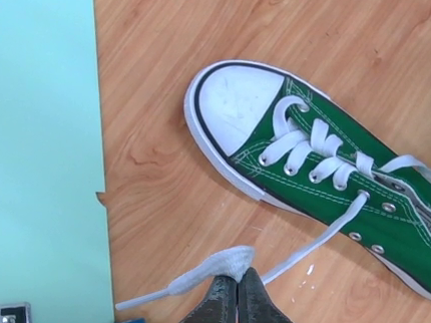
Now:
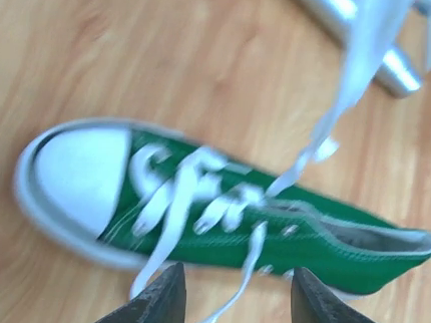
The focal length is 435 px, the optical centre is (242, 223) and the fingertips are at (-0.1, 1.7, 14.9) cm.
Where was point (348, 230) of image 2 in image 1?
out of view
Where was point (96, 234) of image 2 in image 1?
[227, 154]
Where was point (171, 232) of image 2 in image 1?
[287, 173]
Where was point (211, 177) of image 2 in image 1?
[337, 138]
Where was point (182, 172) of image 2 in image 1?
[314, 127]
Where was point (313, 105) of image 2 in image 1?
out of view
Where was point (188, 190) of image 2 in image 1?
[312, 143]
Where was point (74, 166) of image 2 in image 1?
[228, 95]
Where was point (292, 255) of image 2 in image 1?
[384, 233]
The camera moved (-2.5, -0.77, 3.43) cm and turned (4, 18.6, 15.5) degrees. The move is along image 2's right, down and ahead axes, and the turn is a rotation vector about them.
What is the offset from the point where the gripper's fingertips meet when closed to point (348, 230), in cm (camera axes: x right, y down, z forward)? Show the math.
In image 1: out of view, so can't triangulate
Depth ~ 28.2 cm
Right of the camera = (x - centre x) * depth / focal length = (348 - 242) * 28.2 / 435 = 6.9 cm
Down from the camera = (y - centre y) * depth / focal length = (230 - 223) * 28.2 / 435 = 0.5 cm
From the fingertips = (right, down, depth) - fingertips = (6.9, 0.5, 28.2) - (-0.1, 1.7, 14.9) = (7.0, -1.2, 13.3) cm
Between the fingers? no
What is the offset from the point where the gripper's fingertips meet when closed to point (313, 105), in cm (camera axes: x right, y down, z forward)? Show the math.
In image 1: out of view, so can't triangulate
Depth ~ 36.5 cm
Right of the camera = (x - centre x) * depth / focal length = (313 - 242) * 36.5 / 435 = 6.0 cm
Down from the camera = (y - centre y) * depth / focal length = (105 - 223) * 36.5 / 435 = -9.9 cm
From the fingertips = (right, down, depth) - fingertips = (6.0, -9.9, 36.5) - (-0.1, 1.7, 14.9) = (6.1, -11.6, 21.6) cm
Between the fingers? no
